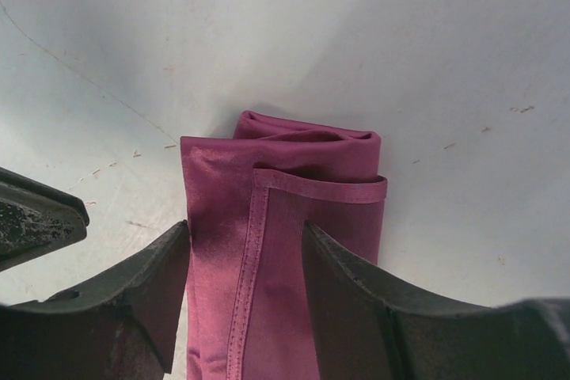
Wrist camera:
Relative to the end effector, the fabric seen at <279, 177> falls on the right.
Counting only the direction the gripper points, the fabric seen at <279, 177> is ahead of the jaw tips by 0.012 m.
